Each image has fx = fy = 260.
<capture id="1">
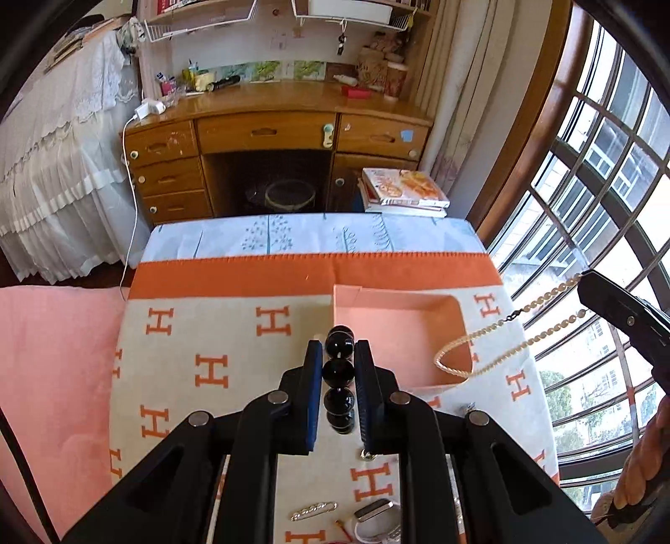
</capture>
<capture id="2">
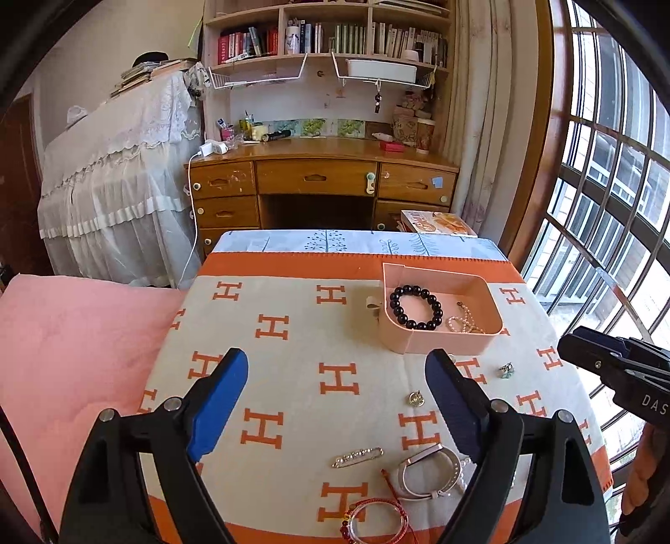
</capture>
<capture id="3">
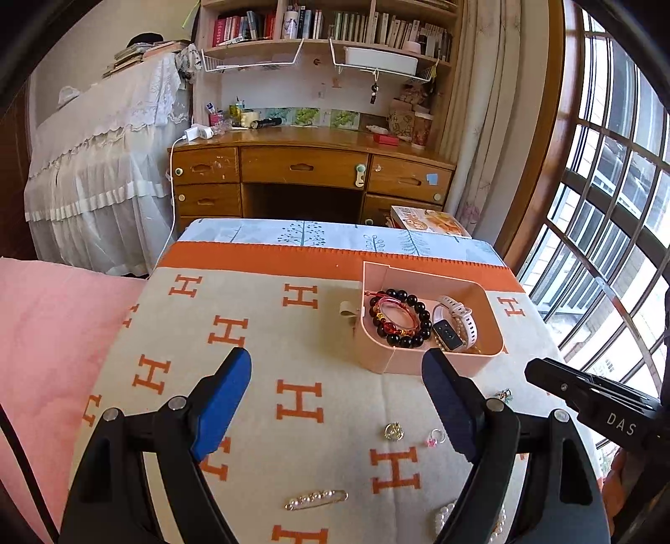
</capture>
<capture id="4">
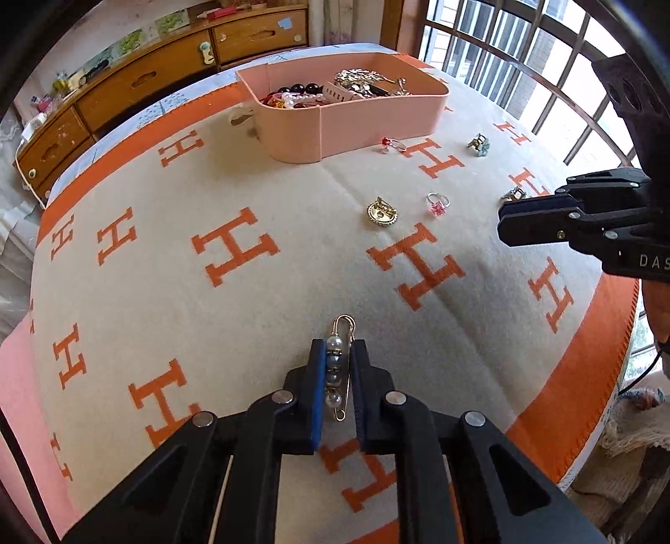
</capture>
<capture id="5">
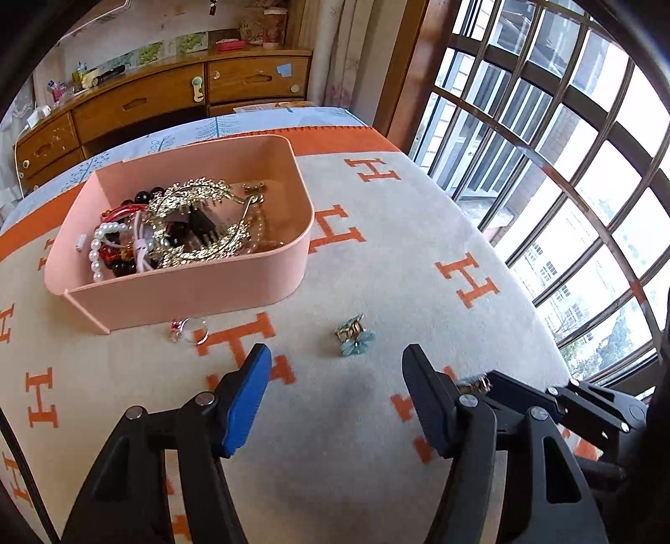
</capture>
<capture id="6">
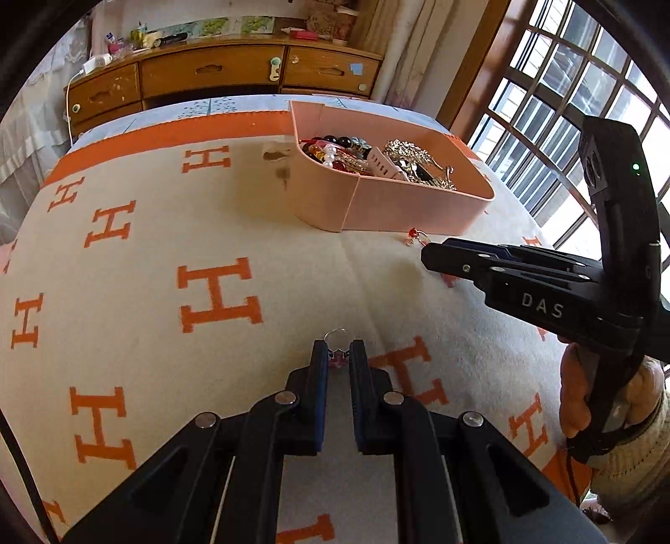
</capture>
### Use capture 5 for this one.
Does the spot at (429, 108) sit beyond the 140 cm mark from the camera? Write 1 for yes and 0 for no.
0

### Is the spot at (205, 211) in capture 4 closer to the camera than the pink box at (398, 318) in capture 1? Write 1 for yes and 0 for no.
1

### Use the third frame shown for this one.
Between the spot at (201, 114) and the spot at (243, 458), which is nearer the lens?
spot at (243, 458)

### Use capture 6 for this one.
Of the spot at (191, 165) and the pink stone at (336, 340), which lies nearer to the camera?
pink stone at (336, 340)

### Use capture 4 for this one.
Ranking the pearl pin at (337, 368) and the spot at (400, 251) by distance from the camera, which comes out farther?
spot at (400, 251)

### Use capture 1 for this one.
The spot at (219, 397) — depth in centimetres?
26.9

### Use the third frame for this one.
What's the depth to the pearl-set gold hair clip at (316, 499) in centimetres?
16.0

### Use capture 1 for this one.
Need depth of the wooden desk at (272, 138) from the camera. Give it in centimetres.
76.8

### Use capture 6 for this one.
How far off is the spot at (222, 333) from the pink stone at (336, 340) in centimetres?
6.0

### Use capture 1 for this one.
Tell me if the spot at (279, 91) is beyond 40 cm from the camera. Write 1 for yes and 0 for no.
1

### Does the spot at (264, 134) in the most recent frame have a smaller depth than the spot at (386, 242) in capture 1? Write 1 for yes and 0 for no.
1

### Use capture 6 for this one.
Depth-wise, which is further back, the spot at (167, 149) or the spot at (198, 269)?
spot at (167, 149)

